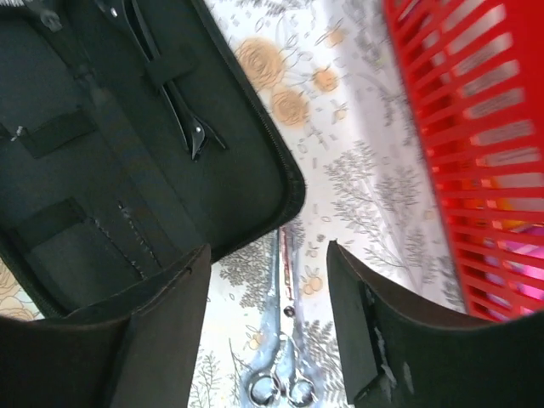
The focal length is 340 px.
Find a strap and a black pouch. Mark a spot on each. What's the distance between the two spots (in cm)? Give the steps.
Strap: pixel (69, 127), depth: about 21.7 cm
Black pouch: pixel (108, 201), depth: about 22.3 cm
Gap across the image: about 5.4 cm
Depth gap = 22.3 - 21.7 = 0.6 cm
Total distance = sqrt(gap across the image^2 + depth gap^2) = sqrt(5.4^2 + 0.6^2) = 5.4 cm
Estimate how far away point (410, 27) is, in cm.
24.6
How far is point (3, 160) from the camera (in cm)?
20.2
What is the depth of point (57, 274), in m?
0.20
